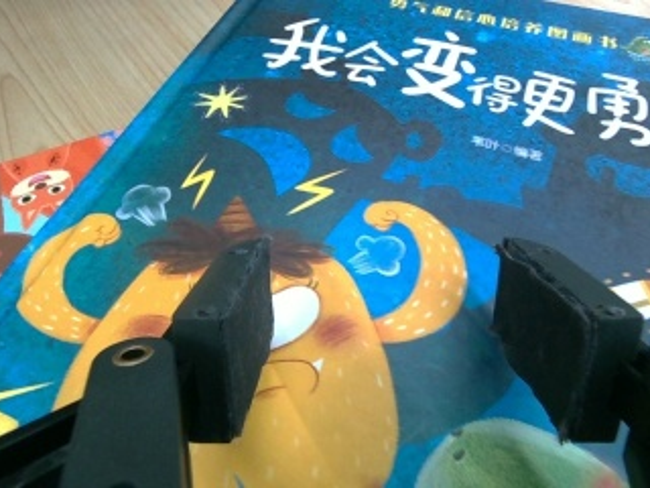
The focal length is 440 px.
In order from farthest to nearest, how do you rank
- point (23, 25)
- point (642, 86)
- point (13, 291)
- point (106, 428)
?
point (23, 25) → point (642, 86) → point (13, 291) → point (106, 428)

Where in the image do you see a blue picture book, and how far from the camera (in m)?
(529,192), 0.129 m

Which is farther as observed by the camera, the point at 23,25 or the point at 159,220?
the point at 23,25

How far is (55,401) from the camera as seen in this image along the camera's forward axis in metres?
0.108

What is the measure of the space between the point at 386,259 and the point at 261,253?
0.140 feet

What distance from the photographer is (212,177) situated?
140 millimetres

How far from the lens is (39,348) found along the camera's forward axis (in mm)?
115

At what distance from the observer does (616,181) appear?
0.129 metres

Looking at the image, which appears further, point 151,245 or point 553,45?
point 553,45

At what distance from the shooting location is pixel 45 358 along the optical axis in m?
0.113

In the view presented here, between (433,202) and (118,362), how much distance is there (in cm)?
9.5

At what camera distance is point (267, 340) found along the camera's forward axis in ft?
0.341

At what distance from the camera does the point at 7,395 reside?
0.109 meters

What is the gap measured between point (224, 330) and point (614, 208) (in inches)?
4.63

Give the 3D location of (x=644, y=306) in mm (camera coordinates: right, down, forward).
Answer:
(83, 16, 109)

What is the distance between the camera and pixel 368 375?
10.5cm

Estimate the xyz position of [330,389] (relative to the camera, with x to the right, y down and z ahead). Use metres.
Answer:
(0.001, 0.034, 0.104)

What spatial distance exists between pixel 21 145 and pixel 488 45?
197 millimetres
